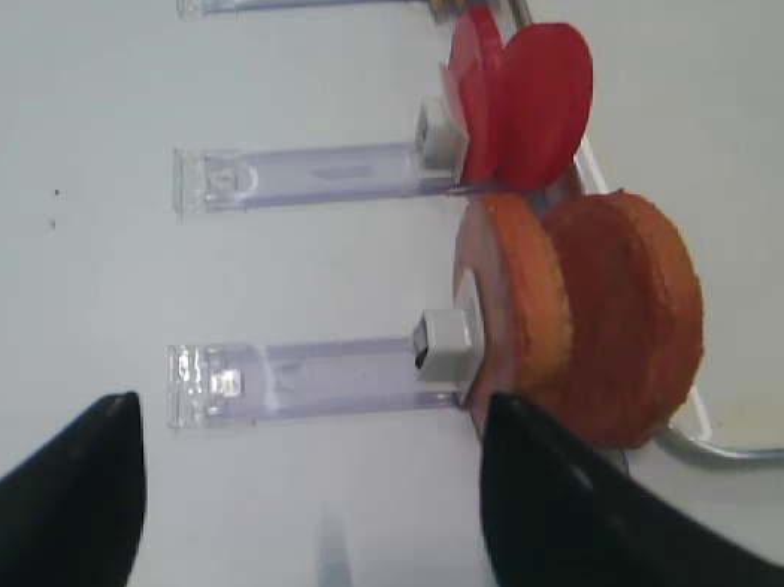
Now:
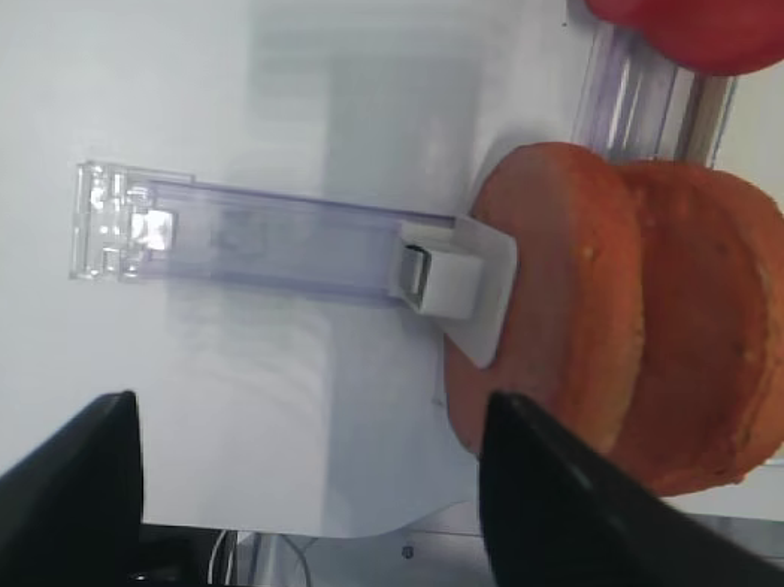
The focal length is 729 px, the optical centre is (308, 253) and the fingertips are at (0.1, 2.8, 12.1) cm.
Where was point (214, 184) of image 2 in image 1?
[266, 347]
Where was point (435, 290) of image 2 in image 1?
[434, 334]
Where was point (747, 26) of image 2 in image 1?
[550, 141]
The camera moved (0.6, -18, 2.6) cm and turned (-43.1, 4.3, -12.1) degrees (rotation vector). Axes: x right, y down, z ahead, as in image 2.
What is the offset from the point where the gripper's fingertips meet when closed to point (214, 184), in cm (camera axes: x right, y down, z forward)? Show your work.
Match in image 1: (266, 347)
Lens distortion: small
With the camera's turn undone = (266, 347) rotated by (43.1, -4.3, 12.1) degrees = (239, -292)
Disparity in y = -292 - 184 = -476 px
Pixels from centre = -292 - 253 = -545 px
Depth = (focal length × move down - pixels from centre × move ahead) / disparity = (729 × (-18) - (-545) × 2.6) / (-476) = (-13122 - (-1417)) / (-476) = -11705 / (-476) = 24.6 cm
Right of the camera = (x - centre x) × depth / focal length = (214 - 308) × 24.6 / 729 = -3.2 cm
Down from the camera = (y - centre y) × depth / focal length = (184 - 253) × 24.6 / 729 = -2.3 cm
Offset = (right, down, depth) - fingertips = (-3.2, -2.3, 24.6) - (0.1, 2.8, 12.1) = (-3.3, -5.1, 12.5) cm
Is that point where the fingertips would close? no
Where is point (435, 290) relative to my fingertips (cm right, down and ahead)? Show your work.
Match in image 1: (434, 334)
Lens distortion: small
With the camera's turn undone = (434, 334) rotated by (43.1, -4.3, 12.1) degrees = (442, -256)
Disparity in y = -256 - 290 = -546 px
Pixels from centre = -256 - 253 = -509 px
Depth = (focal length × move down - pixels from centre × move ahead) / disparity = (729 × (-18) - (-509) × 2.6) / (-546) = (-13122 - (-1323.4)) / (-546) = -11798.6 / (-546) = 21.6 cm
Right of the camera = (x - centre x) × depth / focal length = (435 - 308) × 21.6 / 729 = 3.8 cm
Down from the camera = (y - centre y) × depth / focal length = (290 - 253) × 21.6 / 729 = 1.1 cm
Offset = (right, down, depth) - fingertips = (3.8, 1.1, 21.6) - (0.1, 2.8, 12.1) = (3.7, -1.7, 9.5) cm
Is that point where the fingertips would close? no
